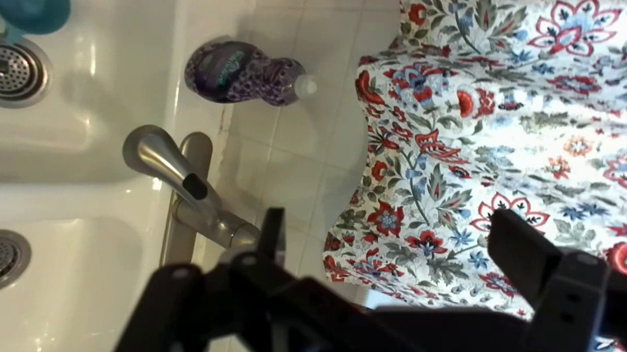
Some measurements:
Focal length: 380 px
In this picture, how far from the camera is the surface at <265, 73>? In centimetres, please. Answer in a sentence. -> Relative to the camera, the surface at <265, 73> sits at a depth of 50.1 centimetres.
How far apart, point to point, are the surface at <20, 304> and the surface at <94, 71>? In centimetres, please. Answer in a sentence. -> The distance separating the surface at <20, 304> and the surface at <94, 71> is roughly 44.8 centimetres.
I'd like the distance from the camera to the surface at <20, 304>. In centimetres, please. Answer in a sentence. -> The surface at <20, 304> has a depth from the camera of 70.8 centimetres.
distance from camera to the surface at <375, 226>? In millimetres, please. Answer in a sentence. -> The distance between the lens and the surface at <375, 226> is 431 millimetres.
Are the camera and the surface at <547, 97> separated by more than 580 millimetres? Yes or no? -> No.
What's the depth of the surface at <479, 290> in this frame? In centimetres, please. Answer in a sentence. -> The surface at <479, 290> appears at a camera distance of 36.2 centimetres.
